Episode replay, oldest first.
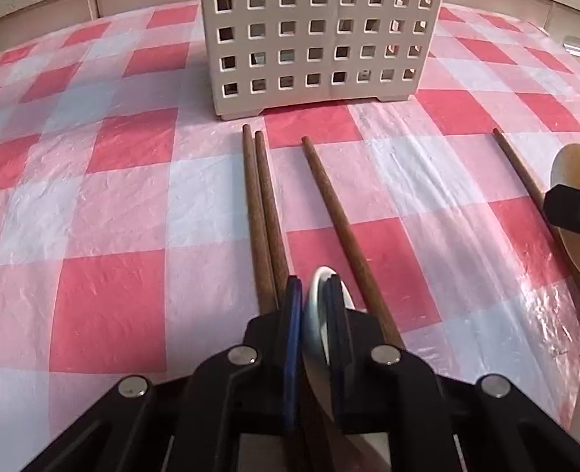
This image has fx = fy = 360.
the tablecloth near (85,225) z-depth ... 6.5 inches.
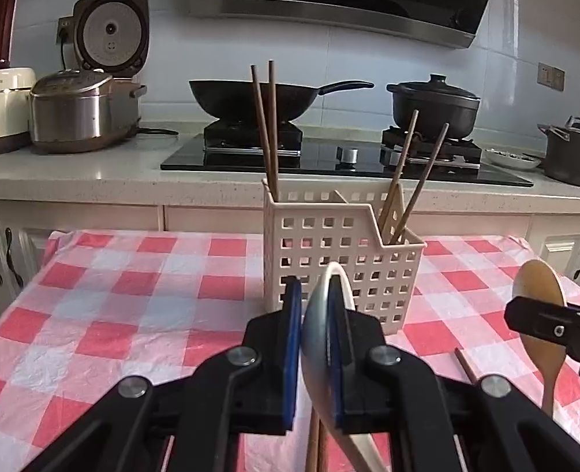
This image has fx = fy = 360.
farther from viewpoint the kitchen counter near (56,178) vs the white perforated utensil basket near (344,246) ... The kitchen counter.
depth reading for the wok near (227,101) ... 27.8 inches.
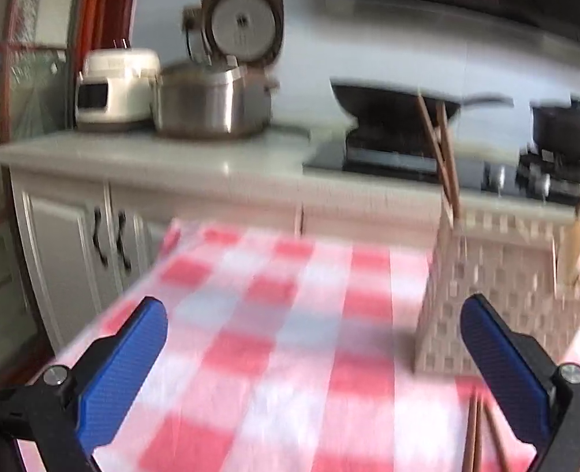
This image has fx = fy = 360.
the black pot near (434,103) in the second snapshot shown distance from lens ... 29.1 inches.
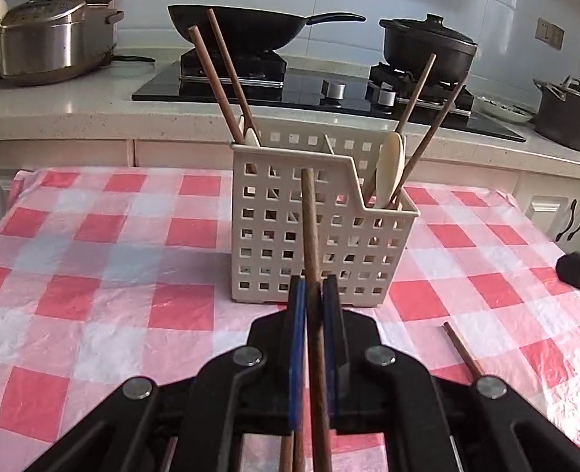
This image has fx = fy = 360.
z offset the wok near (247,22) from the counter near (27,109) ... 5.3 inches.
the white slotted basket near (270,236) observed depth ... 11.0 inches.
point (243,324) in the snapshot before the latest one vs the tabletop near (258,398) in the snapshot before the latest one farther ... Point (243,324) in the snapshot before the latest one.
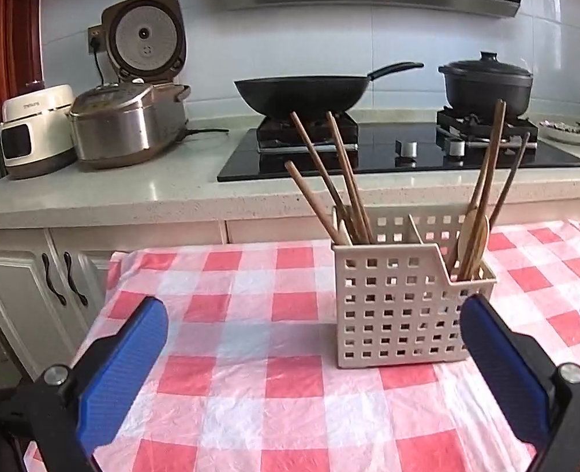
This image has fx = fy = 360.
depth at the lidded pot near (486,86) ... 25.7 inches.
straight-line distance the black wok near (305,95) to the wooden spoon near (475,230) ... 19.4 inches.
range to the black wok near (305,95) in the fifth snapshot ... 26.3 inches.
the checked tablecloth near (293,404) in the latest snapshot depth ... 12.3 inches.
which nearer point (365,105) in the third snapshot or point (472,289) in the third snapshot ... Point (472,289) in the third snapshot.
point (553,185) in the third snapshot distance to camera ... 24.6 inches.
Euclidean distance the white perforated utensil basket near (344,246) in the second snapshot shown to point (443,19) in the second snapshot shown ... 38.6 inches.
